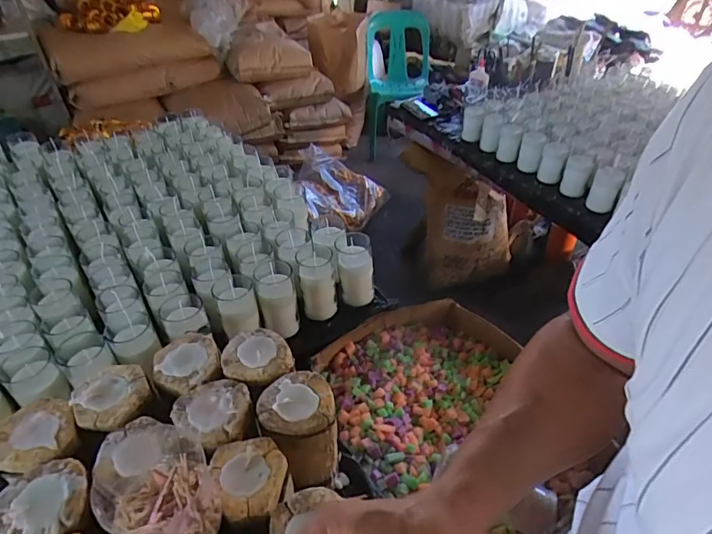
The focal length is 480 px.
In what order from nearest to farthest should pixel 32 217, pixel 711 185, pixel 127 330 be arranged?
pixel 711 185 → pixel 127 330 → pixel 32 217

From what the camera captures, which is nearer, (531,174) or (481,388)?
(481,388)

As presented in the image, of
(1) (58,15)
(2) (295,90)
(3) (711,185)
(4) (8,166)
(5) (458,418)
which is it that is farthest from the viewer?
(2) (295,90)

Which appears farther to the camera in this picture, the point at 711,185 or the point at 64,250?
the point at 64,250

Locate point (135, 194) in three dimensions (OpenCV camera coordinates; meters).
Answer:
(-0.469, -0.153, 1.010)

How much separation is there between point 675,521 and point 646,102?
63.79 inches

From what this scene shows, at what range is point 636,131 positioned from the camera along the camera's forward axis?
1.34 meters

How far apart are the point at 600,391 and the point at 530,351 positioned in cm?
6.3

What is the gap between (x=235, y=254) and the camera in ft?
2.83

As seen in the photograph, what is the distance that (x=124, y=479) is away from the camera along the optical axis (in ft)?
1.68

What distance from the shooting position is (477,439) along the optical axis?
1.174 ft

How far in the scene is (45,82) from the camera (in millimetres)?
2007

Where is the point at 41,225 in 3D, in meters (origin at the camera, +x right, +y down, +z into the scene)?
(-0.606, -0.080, 0.915)

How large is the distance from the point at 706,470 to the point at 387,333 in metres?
0.75

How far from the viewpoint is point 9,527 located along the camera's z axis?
1.570 ft

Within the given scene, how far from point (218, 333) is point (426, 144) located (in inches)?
47.60

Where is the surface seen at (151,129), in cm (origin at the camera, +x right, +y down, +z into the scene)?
(-53.0, -35.7, 123.2)

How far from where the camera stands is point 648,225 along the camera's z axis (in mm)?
269

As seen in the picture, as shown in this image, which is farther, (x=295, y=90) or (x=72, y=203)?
(x=295, y=90)

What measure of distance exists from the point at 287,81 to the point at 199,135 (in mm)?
1525

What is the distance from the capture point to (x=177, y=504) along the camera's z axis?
1.452 feet

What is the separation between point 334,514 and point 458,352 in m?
0.66

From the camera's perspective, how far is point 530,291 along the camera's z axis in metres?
1.85
